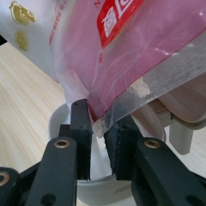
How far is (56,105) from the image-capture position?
304 millimetres

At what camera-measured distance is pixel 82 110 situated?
100mm

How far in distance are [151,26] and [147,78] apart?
1.9cm

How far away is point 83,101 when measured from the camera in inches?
4.74

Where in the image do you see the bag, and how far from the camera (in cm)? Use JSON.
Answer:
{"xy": [155, 47], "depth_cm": 7.1}

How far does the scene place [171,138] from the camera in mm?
189

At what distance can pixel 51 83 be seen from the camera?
1.148ft

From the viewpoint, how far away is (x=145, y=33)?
74 mm

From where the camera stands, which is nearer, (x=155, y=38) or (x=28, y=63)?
(x=155, y=38)

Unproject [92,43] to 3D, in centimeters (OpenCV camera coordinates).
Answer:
(-0.6, -3.3, 10.3)

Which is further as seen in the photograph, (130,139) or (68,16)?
(68,16)

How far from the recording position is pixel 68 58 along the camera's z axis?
143 mm

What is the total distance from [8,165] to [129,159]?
215mm

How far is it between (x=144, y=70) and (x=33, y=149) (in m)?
0.223

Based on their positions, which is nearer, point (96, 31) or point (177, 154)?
point (96, 31)

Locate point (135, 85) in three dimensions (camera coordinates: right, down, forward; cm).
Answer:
(1.3, -0.7, 7.8)

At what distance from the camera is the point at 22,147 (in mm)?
256

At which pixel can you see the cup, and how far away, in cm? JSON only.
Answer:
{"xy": [63, 117], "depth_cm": 15.5}
